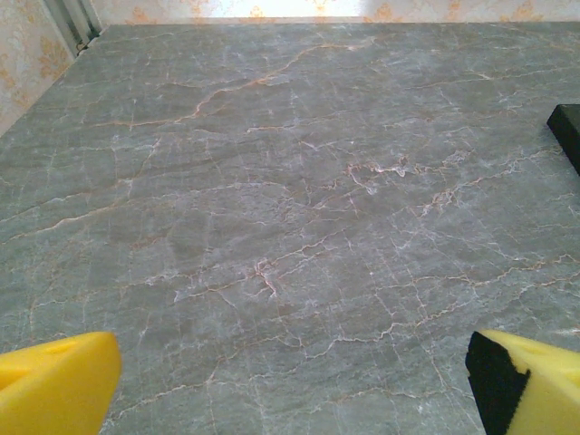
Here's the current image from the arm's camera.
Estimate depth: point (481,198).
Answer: Point (481,198) sits about 20.4 centimetres away.
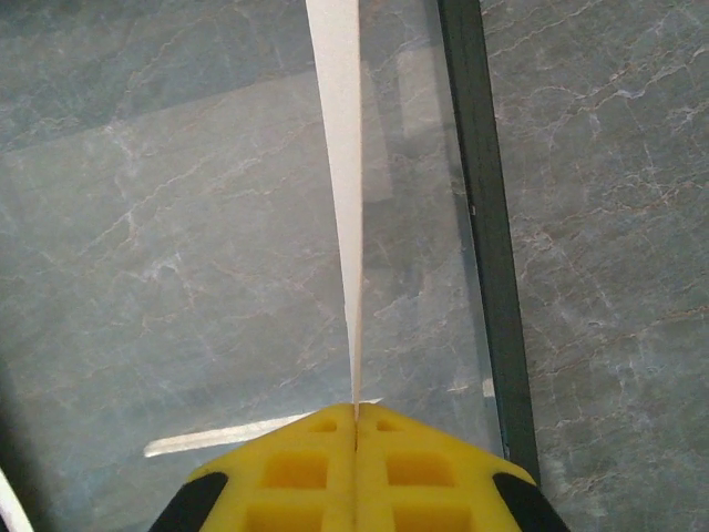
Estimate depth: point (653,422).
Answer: Point (653,422) sits about 23.3 centimetres away.
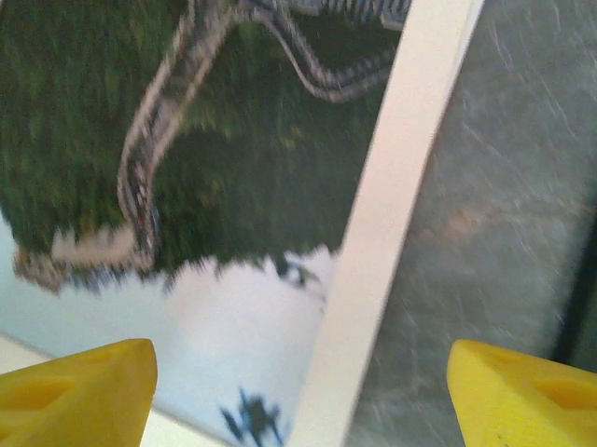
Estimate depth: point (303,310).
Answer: Point (303,310) sits about 17.4 centimetres away.
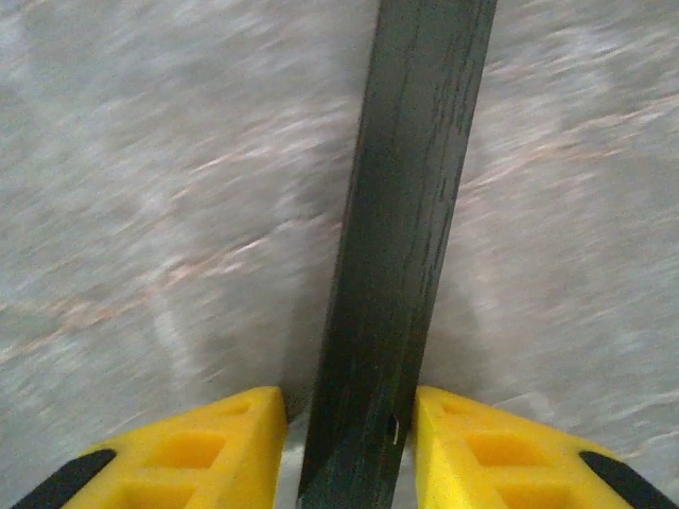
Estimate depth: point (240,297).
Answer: Point (240,297) sits about 8.9 centimetres away.
